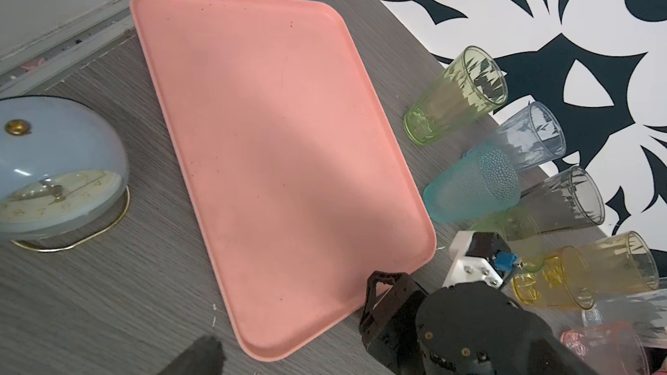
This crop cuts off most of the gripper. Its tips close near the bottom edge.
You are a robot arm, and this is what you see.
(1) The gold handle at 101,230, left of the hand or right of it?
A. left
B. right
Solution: A
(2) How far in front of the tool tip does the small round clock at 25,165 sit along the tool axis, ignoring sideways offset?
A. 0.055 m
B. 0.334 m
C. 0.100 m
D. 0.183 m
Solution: C
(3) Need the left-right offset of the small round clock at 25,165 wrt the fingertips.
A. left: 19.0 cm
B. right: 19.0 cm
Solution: A
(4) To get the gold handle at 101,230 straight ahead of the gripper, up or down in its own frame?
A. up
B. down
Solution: B
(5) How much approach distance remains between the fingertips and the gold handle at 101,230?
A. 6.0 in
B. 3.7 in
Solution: A
